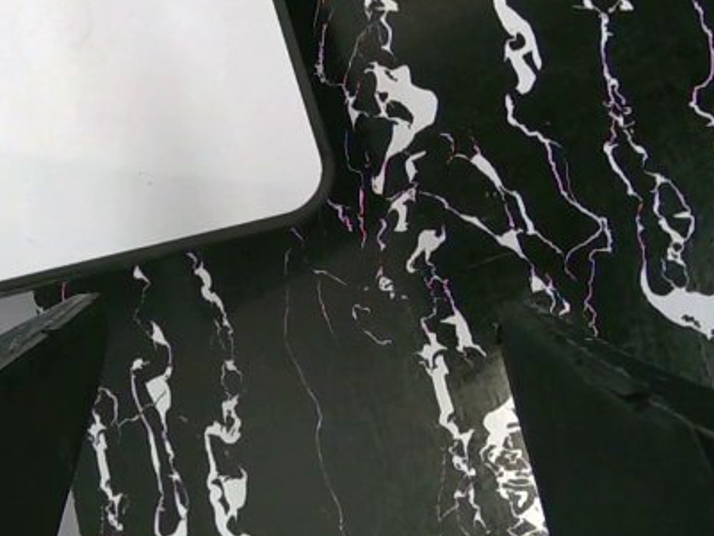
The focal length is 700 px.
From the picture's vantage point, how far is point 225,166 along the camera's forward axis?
273mm

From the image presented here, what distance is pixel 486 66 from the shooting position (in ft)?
0.949

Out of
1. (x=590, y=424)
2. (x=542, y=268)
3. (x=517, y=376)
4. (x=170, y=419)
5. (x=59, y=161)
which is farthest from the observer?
(x=170, y=419)

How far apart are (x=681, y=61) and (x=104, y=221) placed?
226 millimetres

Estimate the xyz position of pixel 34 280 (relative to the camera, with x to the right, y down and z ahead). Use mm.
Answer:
(-118, 5, 248)

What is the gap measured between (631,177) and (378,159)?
0.339ft

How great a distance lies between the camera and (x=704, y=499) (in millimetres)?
78

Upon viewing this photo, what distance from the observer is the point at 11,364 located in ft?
0.334

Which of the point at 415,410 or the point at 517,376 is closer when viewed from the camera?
the point at 517,376

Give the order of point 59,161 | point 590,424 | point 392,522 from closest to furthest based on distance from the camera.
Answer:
point 590,424 < point 59,161 < point 392,522

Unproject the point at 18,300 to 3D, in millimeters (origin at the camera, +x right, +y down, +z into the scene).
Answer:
(-193, 18, 385)

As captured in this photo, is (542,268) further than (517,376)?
Yes

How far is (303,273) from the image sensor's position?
1.054ft

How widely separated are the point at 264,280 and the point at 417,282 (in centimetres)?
7.5

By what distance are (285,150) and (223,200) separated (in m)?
0.033

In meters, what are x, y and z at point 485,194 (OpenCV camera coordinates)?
(0.053, -0.031, 0.290)

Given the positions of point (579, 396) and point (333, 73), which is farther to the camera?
point (333, 73)

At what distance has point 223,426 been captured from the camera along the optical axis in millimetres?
338

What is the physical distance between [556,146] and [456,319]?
0.081 metres

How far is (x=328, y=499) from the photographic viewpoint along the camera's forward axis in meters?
0.317

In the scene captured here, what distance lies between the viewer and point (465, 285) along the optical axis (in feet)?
0.961

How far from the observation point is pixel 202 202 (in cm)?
26.8

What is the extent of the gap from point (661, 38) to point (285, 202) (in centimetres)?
15.7
